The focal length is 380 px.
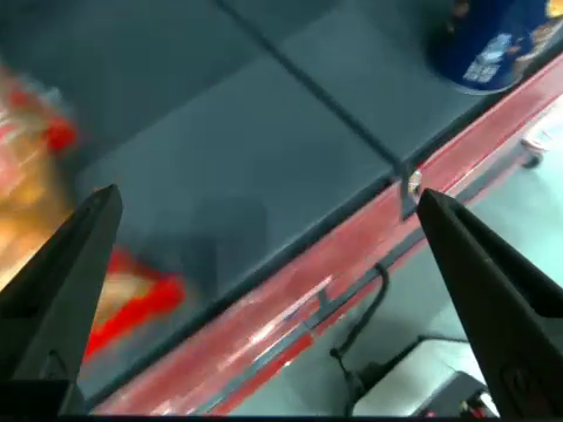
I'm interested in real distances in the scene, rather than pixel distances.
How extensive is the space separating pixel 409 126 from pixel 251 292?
162 mm

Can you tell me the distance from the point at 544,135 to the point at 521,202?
0.848ft

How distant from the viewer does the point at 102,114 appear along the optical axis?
0.945 feet

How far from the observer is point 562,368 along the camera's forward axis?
7.6 cm

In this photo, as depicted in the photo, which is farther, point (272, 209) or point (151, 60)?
point (151, 60)

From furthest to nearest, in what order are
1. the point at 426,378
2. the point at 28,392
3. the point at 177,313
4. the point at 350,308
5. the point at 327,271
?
the point at 350,308, the point at 426,378, the point at 327,271, the point at 177,313, the point at 28,392

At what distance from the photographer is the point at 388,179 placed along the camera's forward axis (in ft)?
0.889

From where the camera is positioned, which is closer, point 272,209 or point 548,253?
point 272,209

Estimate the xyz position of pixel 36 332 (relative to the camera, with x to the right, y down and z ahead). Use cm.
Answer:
(-4.6, 2.3, 6.8)

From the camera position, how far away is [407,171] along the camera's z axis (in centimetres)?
27.4

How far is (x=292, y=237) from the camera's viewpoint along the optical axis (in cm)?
24.9

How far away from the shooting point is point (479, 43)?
0.268 metres

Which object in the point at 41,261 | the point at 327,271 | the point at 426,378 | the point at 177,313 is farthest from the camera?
the point at 426,378

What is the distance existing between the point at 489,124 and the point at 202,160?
21.0 cm

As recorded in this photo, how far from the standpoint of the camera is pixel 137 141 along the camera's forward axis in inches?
10.96

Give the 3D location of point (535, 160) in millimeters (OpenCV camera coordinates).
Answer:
(836, -168, 1379)

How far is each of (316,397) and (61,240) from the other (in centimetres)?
108.9

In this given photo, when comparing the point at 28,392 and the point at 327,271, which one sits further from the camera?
the point at 327,271

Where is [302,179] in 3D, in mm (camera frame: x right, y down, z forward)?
(13, -21, 268)

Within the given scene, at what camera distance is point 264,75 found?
305mm

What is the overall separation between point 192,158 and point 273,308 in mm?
118

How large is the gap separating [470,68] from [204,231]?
8.51 inches

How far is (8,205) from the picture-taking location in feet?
0.574
